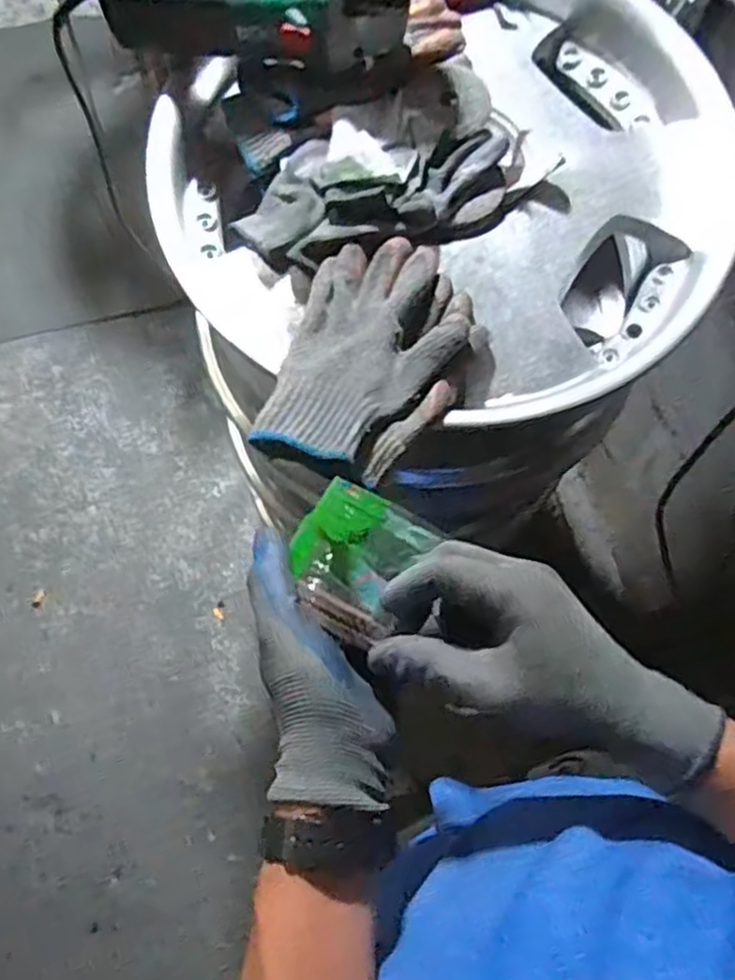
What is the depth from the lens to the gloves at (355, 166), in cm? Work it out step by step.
Edge pixels: (242, 245), (506, 132)
True size across the line of sight ≈ 24.8 cm
Size in pixels = √((506 - 242)² + (245 - 132)²) = 287 px
Focal length ≈ 710 px
Distance from the camera = focal length × true size / size in pixels = 710 × 24.8 / 287 = 61.4 cm
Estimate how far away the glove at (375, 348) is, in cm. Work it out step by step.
Edge pixels: (423, 246), (328, 475)
True size across the line of sight ≈ 19.4 cm
Size in pixels = √((423 - 328)² + (475 - 246)²) = 248 px
Distance from the camera = focal length × true size / size in pixels = 710 × 19.4 / 248 = 55.5 cm
